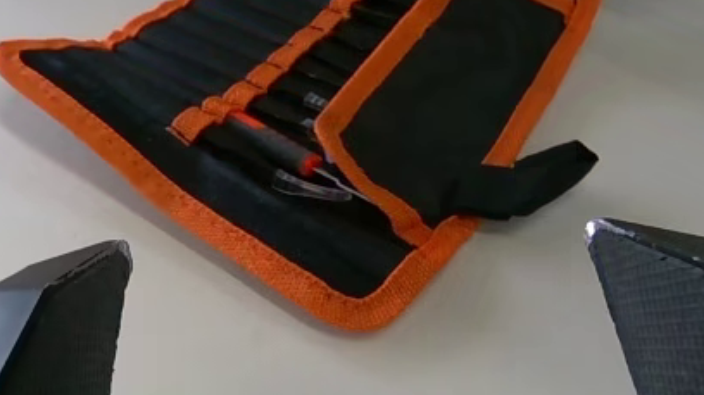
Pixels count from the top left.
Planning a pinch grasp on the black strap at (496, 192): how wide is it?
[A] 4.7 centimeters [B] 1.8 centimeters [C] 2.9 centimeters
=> [B]
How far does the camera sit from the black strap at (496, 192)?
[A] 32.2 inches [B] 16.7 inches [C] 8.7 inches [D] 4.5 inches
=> [C]
